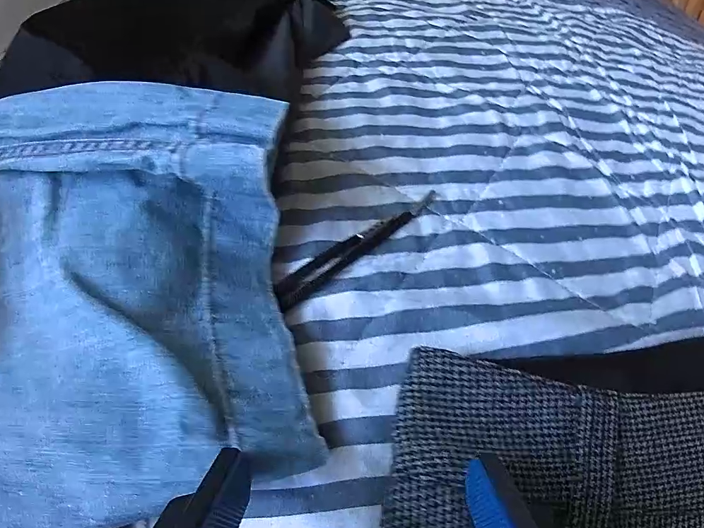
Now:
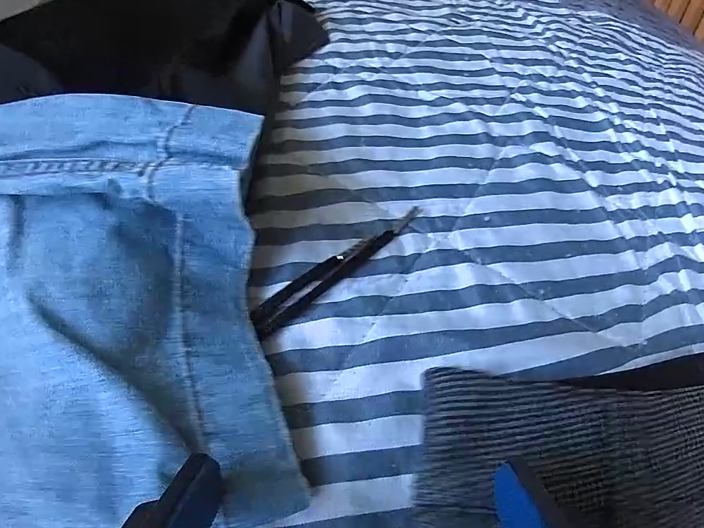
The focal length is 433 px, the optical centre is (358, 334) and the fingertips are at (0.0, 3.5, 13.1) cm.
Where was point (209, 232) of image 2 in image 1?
[236, 211]
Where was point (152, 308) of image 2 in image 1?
[180, 278]
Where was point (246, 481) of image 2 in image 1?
[263, 440]
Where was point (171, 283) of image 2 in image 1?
[199, 255]
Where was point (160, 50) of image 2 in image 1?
[185, 43]
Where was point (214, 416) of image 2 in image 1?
[236, 376]
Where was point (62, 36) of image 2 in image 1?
[92, 29]
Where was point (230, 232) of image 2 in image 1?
[256, 210]
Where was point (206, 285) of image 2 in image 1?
[232, 258]
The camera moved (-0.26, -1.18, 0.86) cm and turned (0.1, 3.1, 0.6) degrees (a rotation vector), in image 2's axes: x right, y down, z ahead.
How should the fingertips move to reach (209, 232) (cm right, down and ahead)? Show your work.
In image 1: (236, 211)
Lens distortion: too large to triangulate
Depth by eye ≈ 15.7 cm
Right of the camera ≈ -5.8 cm
Down from the camera ≈ -3.9 cm
Offset = (right, down, depth) - fingertips = (-5.8, -3.9, 15.7) - (0.0, 3.5, 13.1) = (-5.8, -7.4, 2.6) cm
Would the fingertips close on that exact spot? no
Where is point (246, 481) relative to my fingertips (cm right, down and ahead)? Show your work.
In image 1: (263, 440)
Lens distortion: too large to triangulate
Depth by eye ≈ 13.7 cm
Right of the camera ≈ -3.8 cm
Down from the camera ≈ 5.0 cm
Offset = (right, down, depth) - fingertips = (-3.8, 5.0, 13.7) - (0.0, 3.5, 13.1) = (-3.8, 1.5, 0.6) cm
Would the fingertips close on that exact spot? maybe
